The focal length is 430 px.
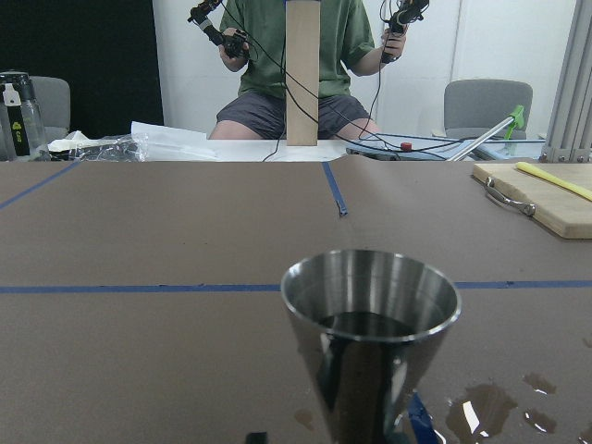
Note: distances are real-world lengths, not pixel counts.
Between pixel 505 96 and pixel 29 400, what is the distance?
2.445 m

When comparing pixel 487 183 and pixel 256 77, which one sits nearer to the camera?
pixel 487 183

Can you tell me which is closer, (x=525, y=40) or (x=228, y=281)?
(x=228, y=281)

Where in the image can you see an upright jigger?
(370,333)

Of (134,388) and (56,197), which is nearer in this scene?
(134,388)

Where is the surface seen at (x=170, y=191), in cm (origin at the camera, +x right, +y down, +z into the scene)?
(-16.7, -4.4, 57.0)

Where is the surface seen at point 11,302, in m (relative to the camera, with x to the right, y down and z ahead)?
(-0.214, 0.059, 0.322)

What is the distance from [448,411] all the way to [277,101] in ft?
4.887

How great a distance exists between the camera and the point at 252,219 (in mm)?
478

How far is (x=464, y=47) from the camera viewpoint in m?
2.469

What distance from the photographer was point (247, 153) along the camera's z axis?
1.216 meters

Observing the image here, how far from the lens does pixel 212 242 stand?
422mm

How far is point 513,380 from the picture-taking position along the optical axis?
0.249 metres

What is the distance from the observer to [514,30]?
2446mm

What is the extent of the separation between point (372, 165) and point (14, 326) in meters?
0.526

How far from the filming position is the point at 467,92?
2231 millimetres

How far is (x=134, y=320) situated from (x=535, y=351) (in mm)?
267

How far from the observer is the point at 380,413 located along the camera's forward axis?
162 mm
